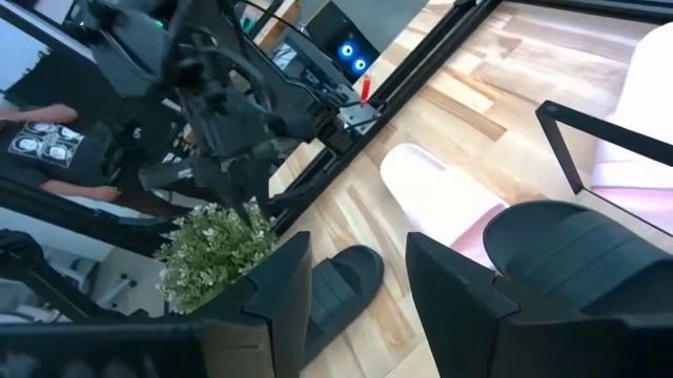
> Does pixel (421, 159) fall at a range of less than 730 millimeters from the camera? Return a boolean.
true
> How far does the camera sit from pixel (638, 293)? Answer in a sentence.
The distance from the camera to pixel (638, 293) comes out to 223 millimeters.
> What's the distance from my viewpoint to pixel (352, 341)? Answer in a sentence.
The image puts pixel (352, 341) at a depth of 466 millimeters.
